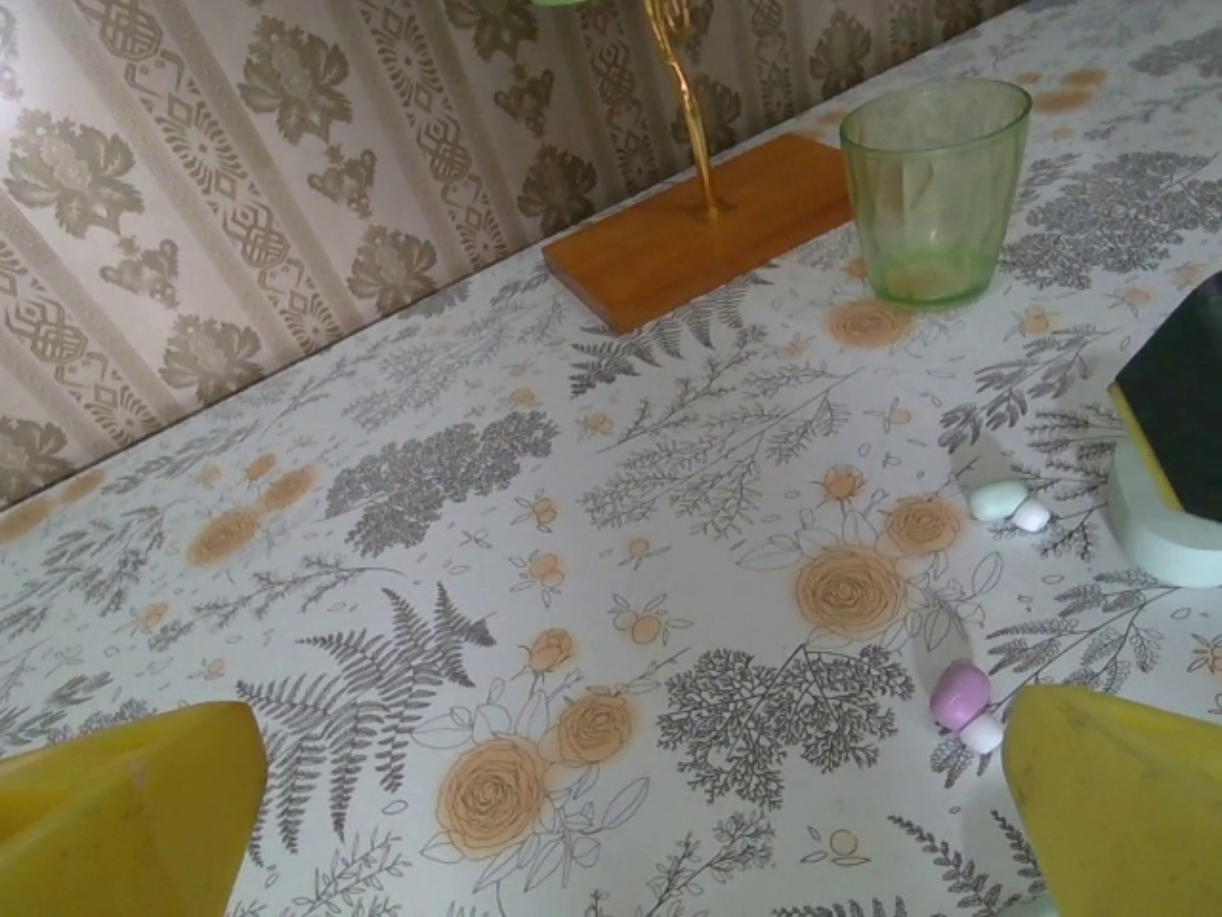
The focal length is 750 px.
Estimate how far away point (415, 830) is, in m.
0.254
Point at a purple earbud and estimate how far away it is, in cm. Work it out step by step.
Pixel: (961, 692)
Endpoints: (952, 731), (990, 685)
Apparent size = sqrt((990 - 952)**2 + (731 - 685)**2) = 60 px
Physical size ~ 1.9 cm
Depth = focal length * physical size / apparent size = 750 * 1.9 / 60 = 23.8 cm
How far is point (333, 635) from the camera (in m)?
0.330
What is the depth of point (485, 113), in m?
0.528
